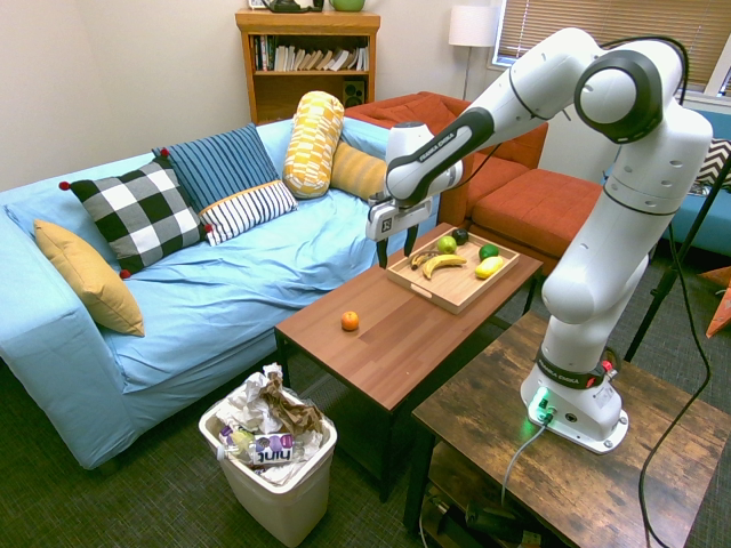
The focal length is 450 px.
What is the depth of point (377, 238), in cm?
104.5
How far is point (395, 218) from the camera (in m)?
1.06
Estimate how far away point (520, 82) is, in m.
0.72
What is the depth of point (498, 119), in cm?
75.6
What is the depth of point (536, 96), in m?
0.72
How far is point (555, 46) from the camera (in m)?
0.68
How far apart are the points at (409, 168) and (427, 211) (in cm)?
28.7
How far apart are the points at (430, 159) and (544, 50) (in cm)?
24.6
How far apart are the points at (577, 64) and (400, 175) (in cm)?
34.2
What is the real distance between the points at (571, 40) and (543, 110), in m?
0.10
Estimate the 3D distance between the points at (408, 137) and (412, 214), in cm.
20.6
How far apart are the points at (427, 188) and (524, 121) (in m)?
0.21
